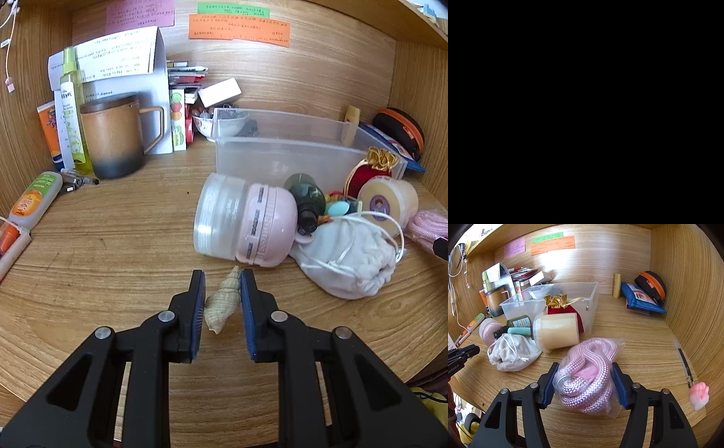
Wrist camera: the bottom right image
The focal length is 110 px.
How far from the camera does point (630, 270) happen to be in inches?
13.61

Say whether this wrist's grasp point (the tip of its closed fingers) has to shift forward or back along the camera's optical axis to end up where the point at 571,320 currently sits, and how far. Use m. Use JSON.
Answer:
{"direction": "forward", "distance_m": 0.031}

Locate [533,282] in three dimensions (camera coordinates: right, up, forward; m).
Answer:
(-0.208, 0.228, 0.352)

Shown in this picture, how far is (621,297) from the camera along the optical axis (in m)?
0.399

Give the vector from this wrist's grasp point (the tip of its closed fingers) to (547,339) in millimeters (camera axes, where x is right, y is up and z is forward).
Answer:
(-52, 35, 14)

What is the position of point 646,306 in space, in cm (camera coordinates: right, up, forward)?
(16.9, 8.7, 24.6)

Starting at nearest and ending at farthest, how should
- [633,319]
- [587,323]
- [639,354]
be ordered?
[639,354] < [587,323] < [633,319]

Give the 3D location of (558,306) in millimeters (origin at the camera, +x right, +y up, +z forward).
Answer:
(-44, 55, 172)

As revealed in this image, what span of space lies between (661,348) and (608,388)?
0.176 m

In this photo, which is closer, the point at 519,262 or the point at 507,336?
the point at 507,336

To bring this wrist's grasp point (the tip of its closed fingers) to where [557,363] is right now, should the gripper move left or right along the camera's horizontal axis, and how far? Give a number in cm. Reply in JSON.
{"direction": "left", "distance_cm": 3.0}

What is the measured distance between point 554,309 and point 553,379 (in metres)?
0.125

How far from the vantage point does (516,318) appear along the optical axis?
0.653 feet

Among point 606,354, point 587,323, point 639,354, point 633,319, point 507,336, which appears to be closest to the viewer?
point 606,354

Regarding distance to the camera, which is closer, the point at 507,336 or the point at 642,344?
the point at 507,336

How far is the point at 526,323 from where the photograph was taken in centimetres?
21.0

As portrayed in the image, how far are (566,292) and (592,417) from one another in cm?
34.4

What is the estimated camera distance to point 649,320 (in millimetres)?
271

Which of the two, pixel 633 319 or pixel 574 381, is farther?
pixel 633 319

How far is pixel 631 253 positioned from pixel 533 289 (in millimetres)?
415

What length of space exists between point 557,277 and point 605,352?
0.427m

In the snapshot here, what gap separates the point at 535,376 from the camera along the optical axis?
14.5 centimetres

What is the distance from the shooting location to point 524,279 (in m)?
0.318

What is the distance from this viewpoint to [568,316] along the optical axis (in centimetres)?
16.2

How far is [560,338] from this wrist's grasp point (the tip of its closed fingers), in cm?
5.4

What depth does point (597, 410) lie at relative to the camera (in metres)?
0.074

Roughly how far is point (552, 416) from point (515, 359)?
94mm
